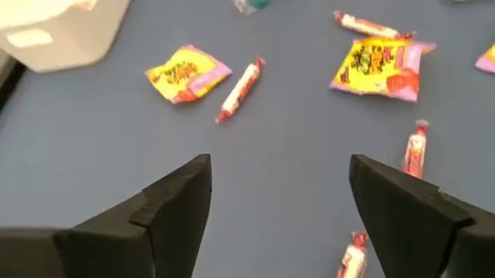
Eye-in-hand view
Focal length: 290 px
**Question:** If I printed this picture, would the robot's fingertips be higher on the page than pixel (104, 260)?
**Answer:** yes

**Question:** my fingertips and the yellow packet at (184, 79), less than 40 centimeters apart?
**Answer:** yes

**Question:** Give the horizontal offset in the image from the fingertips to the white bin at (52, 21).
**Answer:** left by 9.9 inches

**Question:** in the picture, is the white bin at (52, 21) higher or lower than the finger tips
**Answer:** higher

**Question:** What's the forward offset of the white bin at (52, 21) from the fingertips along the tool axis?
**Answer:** around 10.3 inches

